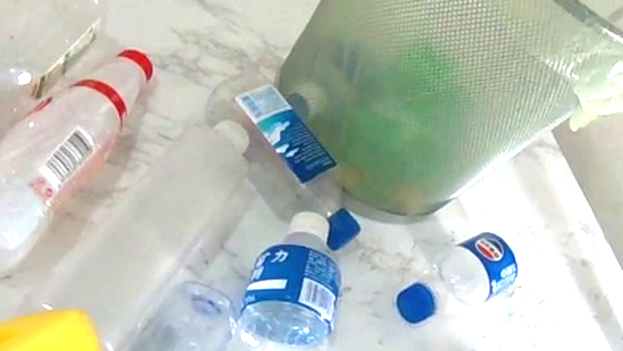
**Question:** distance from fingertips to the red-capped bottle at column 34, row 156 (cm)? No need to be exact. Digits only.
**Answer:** 35

